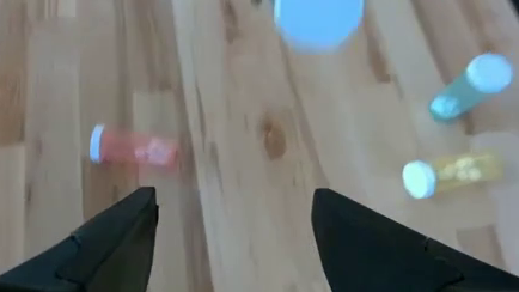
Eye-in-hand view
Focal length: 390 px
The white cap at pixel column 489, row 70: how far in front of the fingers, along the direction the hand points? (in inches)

About 6.6 in

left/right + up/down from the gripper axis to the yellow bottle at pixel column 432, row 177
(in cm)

Right: 14.9 cm, then down: 6.3 cm

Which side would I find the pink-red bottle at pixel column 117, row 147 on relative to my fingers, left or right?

Left

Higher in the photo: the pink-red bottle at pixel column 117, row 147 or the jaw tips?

The pink-red bottle at pixel column 117, row 147

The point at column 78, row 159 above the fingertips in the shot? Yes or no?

Yes

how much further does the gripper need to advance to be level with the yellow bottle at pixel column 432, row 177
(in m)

About 0.152 m

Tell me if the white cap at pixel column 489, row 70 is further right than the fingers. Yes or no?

Yes

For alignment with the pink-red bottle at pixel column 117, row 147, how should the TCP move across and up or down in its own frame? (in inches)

Left: 3.2 in, then down: 2.1 in

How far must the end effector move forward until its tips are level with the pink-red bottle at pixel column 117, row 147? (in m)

About 0.184 m

